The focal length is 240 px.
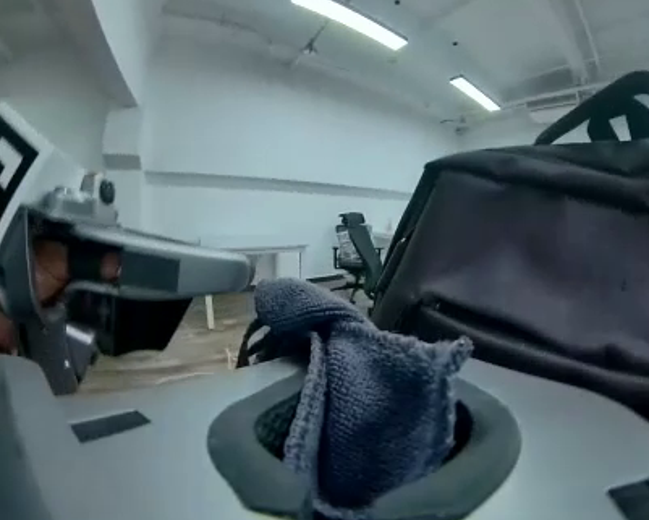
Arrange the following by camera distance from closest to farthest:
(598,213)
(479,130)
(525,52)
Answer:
(598,213), (525,52), (479,130)

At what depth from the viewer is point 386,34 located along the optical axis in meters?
1.661

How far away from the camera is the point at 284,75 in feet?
8.879

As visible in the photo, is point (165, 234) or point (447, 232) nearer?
point (447, 232)

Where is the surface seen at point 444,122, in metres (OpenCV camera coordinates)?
(2.353, -2.755, 4.028)

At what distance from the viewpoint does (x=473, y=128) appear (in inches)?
159.12

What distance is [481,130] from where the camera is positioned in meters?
3.894

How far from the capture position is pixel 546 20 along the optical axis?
3.957ft

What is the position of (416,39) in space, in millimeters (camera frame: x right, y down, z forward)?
(1065, -2771, 2191)

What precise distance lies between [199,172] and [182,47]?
1522 mm

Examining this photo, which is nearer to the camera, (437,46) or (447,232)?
(447,232)

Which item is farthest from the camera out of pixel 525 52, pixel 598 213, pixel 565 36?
pixel 525 52

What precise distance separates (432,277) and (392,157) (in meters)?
4.116

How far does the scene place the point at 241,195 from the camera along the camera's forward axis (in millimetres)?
2949

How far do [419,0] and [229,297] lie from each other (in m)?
4.069

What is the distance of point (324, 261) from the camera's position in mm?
3641

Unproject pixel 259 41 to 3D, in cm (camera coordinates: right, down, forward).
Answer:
(-90.8, -256.6, 228.0)

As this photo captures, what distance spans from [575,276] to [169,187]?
126.65 inches

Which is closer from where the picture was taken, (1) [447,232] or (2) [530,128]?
(1) [447,232]

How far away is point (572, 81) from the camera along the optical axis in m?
1.992

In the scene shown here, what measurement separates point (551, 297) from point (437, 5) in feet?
10.801

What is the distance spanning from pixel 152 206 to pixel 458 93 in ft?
15.990

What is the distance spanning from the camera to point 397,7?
1.738m
